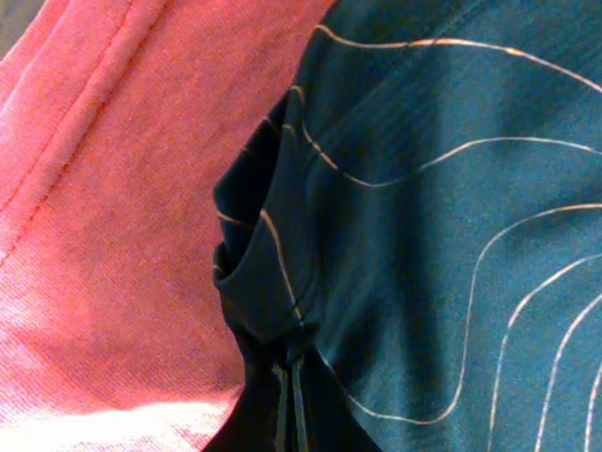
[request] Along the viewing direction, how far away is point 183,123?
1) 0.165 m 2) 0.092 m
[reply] 2
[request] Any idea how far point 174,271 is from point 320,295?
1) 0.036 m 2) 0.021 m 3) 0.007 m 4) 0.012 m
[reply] 1
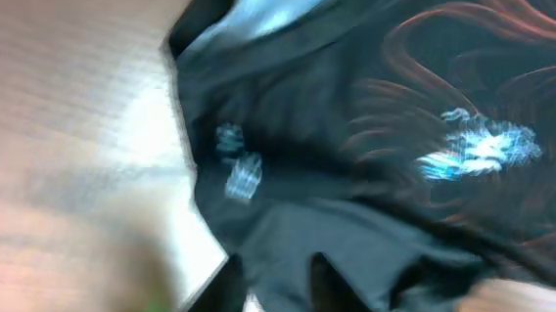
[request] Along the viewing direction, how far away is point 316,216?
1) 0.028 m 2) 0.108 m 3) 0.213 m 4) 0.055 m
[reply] 3
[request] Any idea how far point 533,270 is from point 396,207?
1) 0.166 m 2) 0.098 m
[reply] 1
